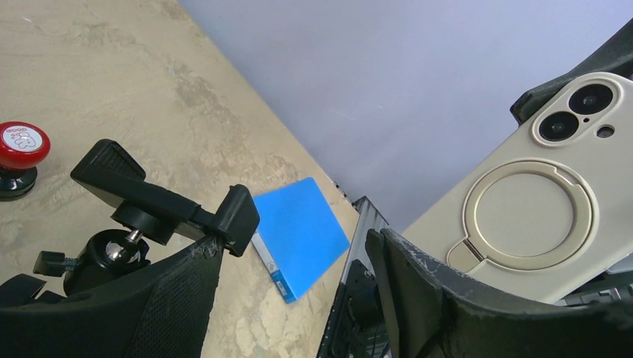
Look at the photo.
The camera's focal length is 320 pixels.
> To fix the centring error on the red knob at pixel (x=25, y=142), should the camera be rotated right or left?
left
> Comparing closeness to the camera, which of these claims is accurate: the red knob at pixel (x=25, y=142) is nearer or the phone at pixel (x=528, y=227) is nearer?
the phone is nearer
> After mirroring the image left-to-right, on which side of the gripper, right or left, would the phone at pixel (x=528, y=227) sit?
left
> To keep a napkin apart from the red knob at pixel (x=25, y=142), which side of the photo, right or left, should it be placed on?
right
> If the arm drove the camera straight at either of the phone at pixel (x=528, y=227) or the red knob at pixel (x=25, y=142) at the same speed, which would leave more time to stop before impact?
the red knob
